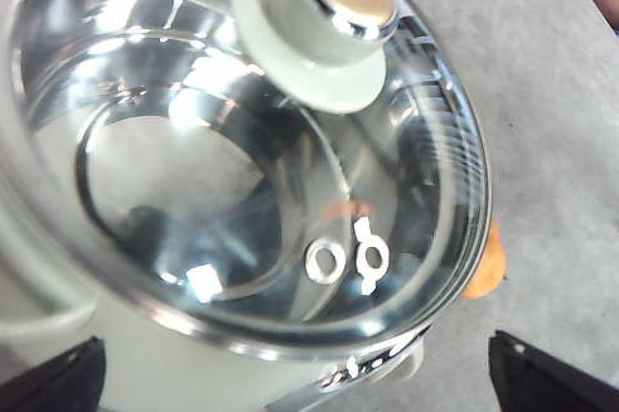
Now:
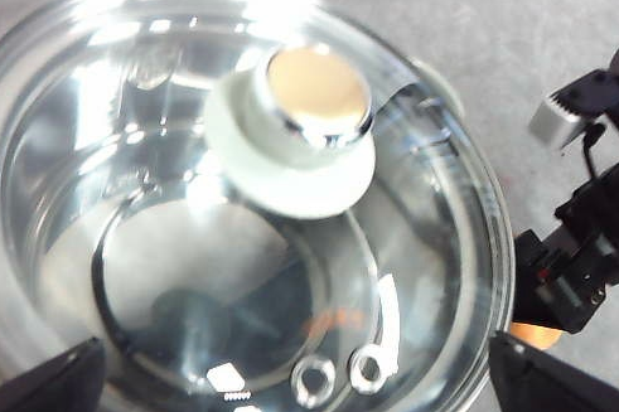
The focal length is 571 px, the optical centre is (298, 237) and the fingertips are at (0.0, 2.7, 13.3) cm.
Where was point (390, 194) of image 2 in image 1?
[364, 133]
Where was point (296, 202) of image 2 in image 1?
[313, 91]
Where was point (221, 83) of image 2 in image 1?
out of view
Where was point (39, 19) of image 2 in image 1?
out of view
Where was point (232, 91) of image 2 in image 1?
out of view
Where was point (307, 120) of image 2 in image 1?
[339, 7]
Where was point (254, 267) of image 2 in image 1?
[229, 186]
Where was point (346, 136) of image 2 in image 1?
[370, 33]
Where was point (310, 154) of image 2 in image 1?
[335, 44]
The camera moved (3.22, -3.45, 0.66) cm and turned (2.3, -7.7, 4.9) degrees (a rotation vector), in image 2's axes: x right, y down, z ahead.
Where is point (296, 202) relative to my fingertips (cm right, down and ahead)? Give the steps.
In image 1: (313, 91)
Lens distortion: small
Without the rotation = (313, 91) rotated by (-2.3, 7.7, -4.9) degrees = (378, 110)
Disparity in y = 110 - 202 = -92 px
Pixels from centre = 110 - 237 = -127 px
Depth = (focal length * move down - pixels from centre * move ahead) / disparity = (571 * (-3.45) - (-127) * 0.66) / (-92) = (-1969.95 - (-83.82)) / (-92) = -1886.13 / (-92) = 20.5 cm
Right of the camera = (x - centre x) * depth / focal length = (296 - 298) * 20.5 / 571 = -0.1 cm
Down from the camera = (y - centre y) * depth / focal length = (202 - 237) * 20.5 / 571 = -1.3 cm
From the fingertips = (right, down, depth) - fingertips = (-0.1, -1.3, 20.5) - (0.0, 2.7, 13.3) = (-0.1, -4.0, 7.2) cm
Between the fingers? no
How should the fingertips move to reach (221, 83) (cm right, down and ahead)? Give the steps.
In image 1: out of view, so can't triangulate
Depth by eye ≈ 21.9 cm
Right of the camera = (x - centre x) * depth / focal length = (221 - 298) * 21.9 / 571 = -3.0 cm
Down from the camera = (y - centre y) * depth / focal length = (83 - 237) * 21.9 / 571 = -5.9 cm
From the fingertips = (right, down, depth) - fingertips = (-3.0, -5.9, 21.9) - (0.0, 2.7, 13.3) = (-3.0, -8.6, 8.6) cm
Between the fingers? no
